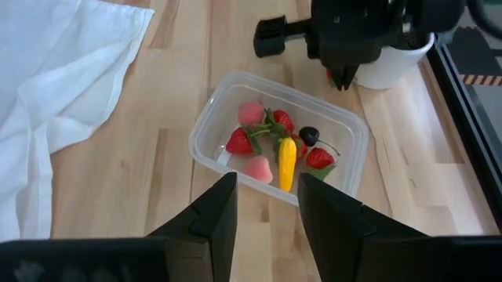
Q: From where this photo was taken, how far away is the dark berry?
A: 12.0 in
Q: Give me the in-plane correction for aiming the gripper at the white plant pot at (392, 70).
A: 7.3 in to the right, 0.9 in up
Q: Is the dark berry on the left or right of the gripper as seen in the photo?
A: right
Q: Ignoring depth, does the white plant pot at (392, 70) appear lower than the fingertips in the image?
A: no
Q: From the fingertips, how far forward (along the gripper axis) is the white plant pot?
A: 10.5 in
